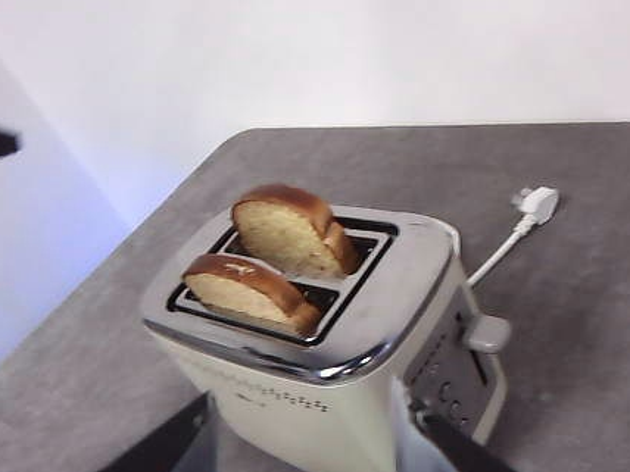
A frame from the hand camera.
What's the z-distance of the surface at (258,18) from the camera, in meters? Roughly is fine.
0.98 m
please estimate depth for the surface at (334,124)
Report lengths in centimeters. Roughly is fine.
104 cm
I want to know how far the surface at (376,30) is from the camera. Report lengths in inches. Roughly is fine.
35 in
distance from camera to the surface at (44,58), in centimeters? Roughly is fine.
138 cm
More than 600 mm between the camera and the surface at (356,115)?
yes
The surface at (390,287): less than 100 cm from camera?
yes
